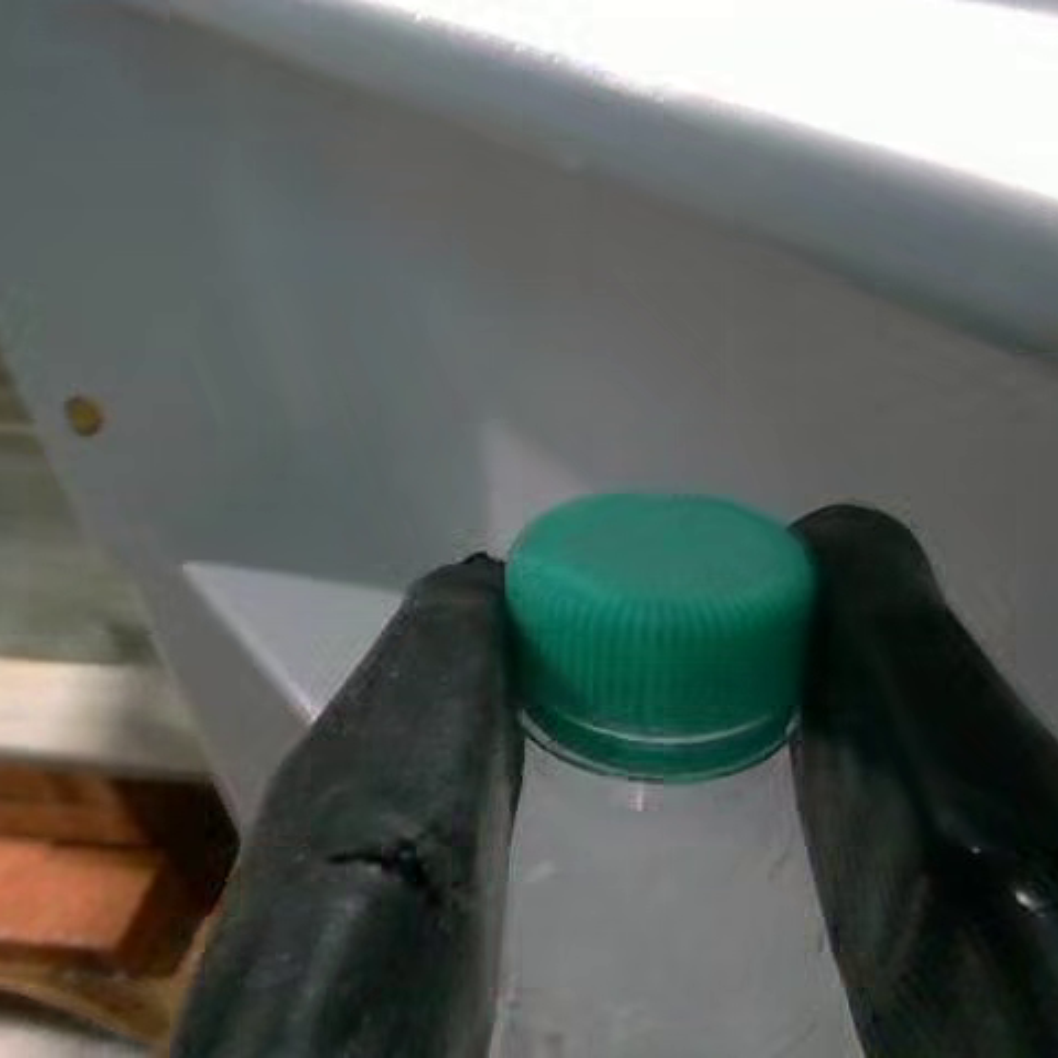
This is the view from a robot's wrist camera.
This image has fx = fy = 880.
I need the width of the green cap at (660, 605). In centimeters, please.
2.6 cm.
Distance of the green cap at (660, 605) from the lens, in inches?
2.9 in.
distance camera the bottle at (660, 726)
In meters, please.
0.078 m.
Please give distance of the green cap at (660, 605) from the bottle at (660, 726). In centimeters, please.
1.1 cm.
